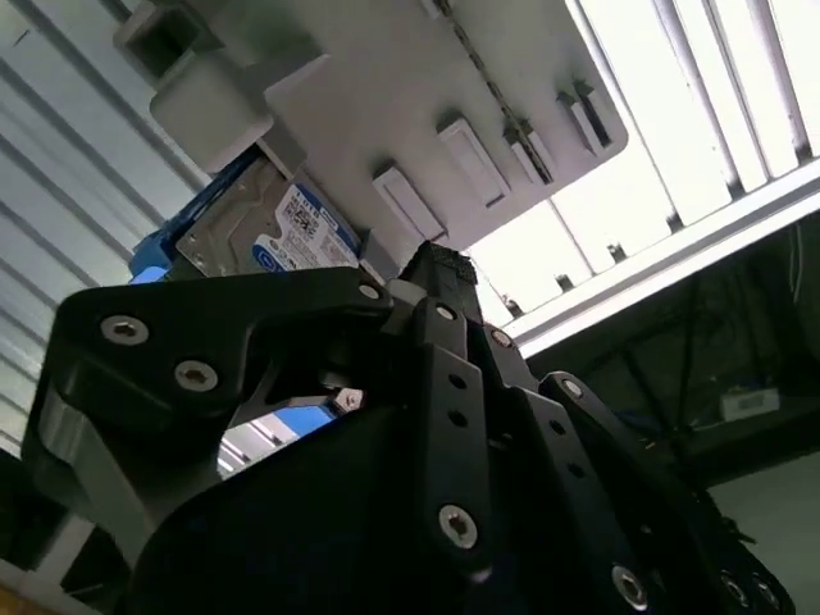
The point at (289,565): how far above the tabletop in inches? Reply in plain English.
It's 10.9 inches up.
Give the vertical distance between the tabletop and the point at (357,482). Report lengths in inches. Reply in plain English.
It's 10.4 inches up.
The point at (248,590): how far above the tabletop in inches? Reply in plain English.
Its height is 11.1 inches.
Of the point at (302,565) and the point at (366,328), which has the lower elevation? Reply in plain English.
The point at (366,328) is lower.
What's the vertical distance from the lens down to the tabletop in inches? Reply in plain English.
The camera is at 12.3 inches.
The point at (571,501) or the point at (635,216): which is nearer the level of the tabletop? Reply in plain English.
The point at (635,216) is lower.
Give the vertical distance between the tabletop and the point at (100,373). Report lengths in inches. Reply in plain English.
Its height is 10.3 inches.
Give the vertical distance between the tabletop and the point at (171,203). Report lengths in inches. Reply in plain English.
It's 0.0 inches up.
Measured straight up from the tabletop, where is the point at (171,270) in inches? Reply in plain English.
Its height is 6.3 inches.
